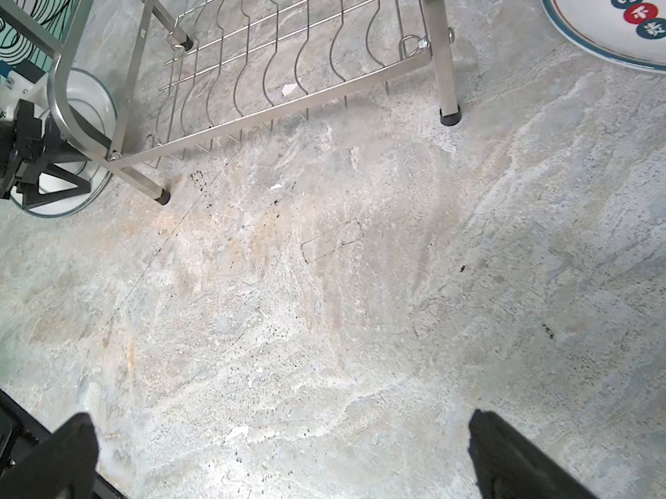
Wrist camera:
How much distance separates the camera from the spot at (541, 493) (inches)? 2.7
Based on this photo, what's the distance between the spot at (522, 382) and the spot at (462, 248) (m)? 0.086
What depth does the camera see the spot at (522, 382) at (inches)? 10.0
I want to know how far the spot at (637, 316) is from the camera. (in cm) 24.6
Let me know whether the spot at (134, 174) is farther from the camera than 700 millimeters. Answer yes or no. no
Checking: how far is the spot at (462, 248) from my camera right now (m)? 0.288
